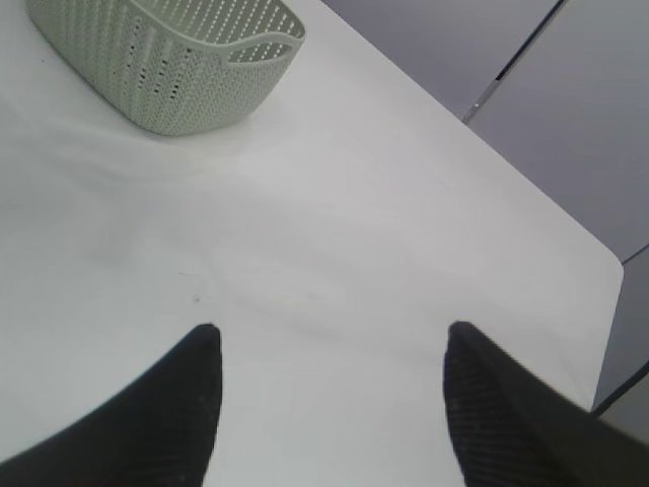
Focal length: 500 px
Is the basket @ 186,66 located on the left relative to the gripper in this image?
yes

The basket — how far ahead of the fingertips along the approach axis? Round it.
approx. 9 inches

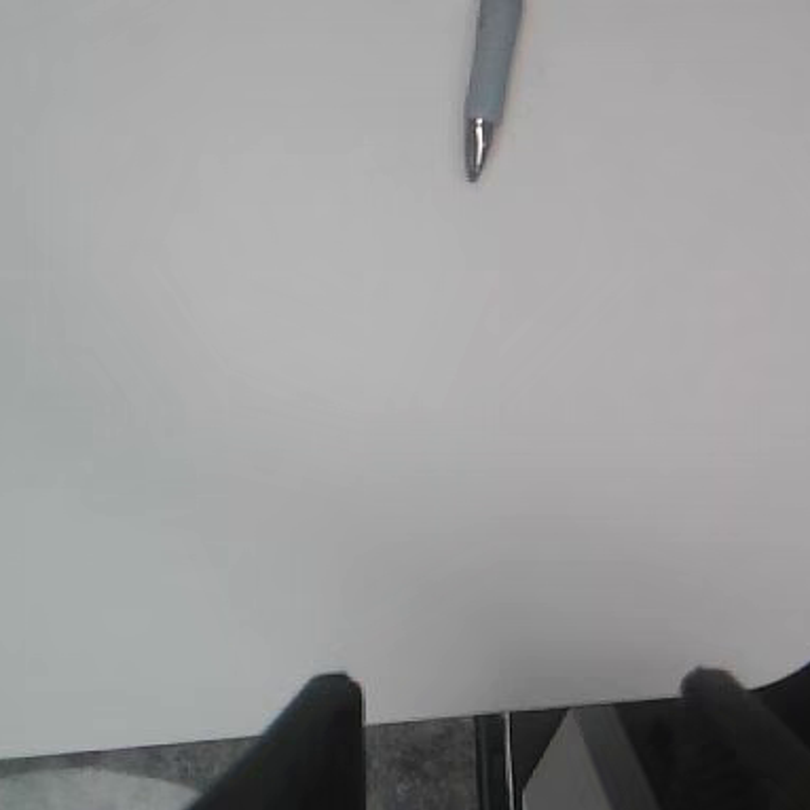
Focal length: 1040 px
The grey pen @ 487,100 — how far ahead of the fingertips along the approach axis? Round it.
approx. 8 inches

